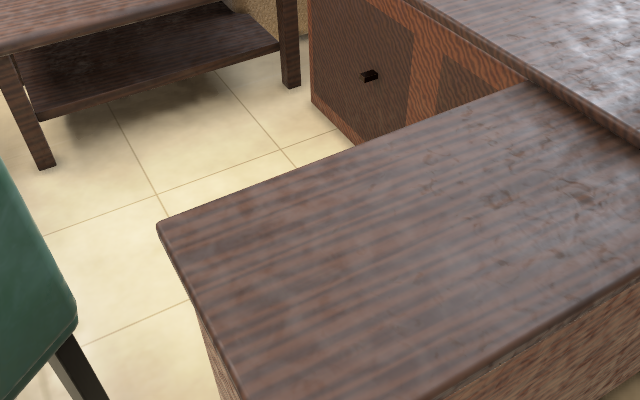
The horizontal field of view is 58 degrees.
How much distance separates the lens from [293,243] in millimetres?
872

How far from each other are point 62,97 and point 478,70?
1392mm

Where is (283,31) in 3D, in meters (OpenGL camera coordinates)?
(-0.135, 0.624, -2.135)

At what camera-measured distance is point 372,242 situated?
2.854 feet

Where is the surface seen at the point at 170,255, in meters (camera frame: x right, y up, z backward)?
(-0.225, -0.084, -0.868)

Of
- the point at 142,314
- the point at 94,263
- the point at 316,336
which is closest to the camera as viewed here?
the point at 316,336

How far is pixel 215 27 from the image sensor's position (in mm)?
2297

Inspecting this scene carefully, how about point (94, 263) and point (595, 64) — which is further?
point (94, 263)

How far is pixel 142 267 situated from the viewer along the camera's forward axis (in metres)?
1.652

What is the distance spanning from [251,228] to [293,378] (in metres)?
0.267

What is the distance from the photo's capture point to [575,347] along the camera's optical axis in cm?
95.9

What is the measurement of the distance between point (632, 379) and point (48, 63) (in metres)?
2.112

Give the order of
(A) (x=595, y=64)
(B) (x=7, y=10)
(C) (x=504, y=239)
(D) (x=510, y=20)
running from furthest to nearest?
(B) (x=7, y=10)
(D) (x=510, y=20)
(A) (x=595, y=64)
(C) (x=504, y=239)

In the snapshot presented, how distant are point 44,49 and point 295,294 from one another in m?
1.865

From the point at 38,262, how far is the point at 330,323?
437 mm

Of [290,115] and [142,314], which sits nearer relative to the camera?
[142,314]

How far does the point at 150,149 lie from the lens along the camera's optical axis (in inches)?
80.53

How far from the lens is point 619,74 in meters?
1.137

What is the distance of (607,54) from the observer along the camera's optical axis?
46.98 inches

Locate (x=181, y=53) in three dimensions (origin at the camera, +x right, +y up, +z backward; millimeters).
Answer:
(-517, 547, -2153)

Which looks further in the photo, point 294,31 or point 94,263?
point 294,31

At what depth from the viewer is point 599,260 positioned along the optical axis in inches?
32.88

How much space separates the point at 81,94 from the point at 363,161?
134.0cm
